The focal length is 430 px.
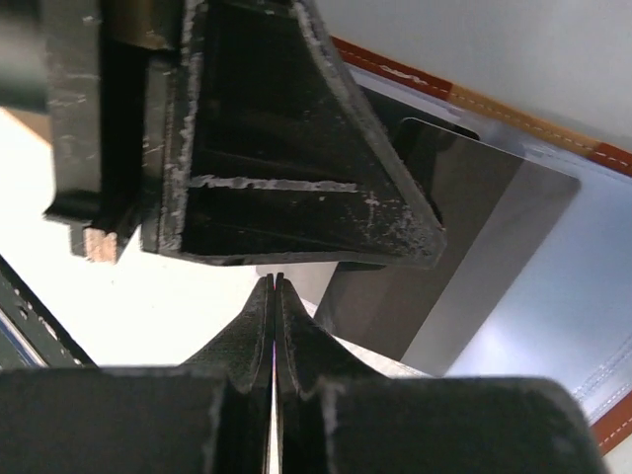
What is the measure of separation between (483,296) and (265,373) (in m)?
0.109

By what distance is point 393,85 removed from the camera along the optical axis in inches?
5.78

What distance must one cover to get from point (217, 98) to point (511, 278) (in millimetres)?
113

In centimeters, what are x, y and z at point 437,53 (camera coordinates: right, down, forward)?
(3.8, -5.8, 13.9)

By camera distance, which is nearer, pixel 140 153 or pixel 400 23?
pixel 140 153

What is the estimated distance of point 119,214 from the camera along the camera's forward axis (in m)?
0.093

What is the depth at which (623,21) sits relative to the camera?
117mm

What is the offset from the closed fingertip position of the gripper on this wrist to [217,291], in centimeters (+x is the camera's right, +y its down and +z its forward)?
(-3.7, 1.2, 7.2)

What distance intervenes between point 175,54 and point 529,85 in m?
0.104

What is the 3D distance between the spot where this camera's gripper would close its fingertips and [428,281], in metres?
0.056

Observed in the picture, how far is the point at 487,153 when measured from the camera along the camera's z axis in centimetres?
13.6

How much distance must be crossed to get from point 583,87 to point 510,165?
0.027 meters

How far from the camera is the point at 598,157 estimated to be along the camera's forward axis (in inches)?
5.08

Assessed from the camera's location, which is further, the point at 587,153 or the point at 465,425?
the point at 587,153

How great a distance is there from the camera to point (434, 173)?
140 millimetres

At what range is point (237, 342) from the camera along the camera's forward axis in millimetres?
88

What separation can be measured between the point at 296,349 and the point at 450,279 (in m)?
0.089

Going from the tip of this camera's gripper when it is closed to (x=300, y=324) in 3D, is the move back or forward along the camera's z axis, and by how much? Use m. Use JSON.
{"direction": "back", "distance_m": 0.049}

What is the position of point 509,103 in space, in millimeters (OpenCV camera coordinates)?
(58, -41, 135)

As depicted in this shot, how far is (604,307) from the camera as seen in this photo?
141 millimetres

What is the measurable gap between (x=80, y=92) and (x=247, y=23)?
0.037 metres

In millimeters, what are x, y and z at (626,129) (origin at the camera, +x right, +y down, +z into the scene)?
(85, -30, 124)

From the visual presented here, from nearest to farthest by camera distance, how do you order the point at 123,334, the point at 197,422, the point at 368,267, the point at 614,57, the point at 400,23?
the point at 197,422
the point at 614,57
the point at 400,23
the point at 368,267
the point at 123,334

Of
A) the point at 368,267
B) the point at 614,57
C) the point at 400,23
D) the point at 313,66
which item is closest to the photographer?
the point at 313,66

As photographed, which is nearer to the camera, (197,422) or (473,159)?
(197,422)

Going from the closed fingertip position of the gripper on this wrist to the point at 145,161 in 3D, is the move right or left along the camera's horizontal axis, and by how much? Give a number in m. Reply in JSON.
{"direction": "left", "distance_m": 0.023}

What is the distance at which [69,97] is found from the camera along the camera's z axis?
0.253 ft
